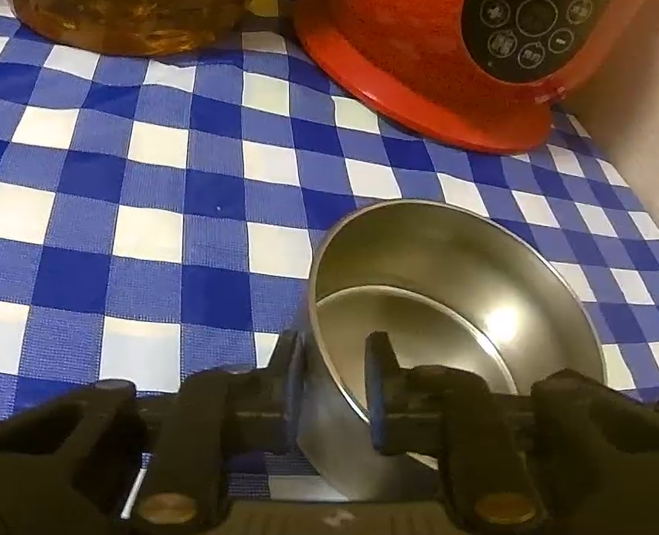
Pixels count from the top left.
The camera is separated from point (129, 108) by 10.5 inches.
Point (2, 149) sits 8.8 inches from the camera.
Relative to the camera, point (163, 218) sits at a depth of 9.2 inches.
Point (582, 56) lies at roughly 11.8 inches from the camera.
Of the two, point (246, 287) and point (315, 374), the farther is point (246, 287).
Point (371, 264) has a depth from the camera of 8.7 inches.
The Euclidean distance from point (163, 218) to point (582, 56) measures 9.9 inches.
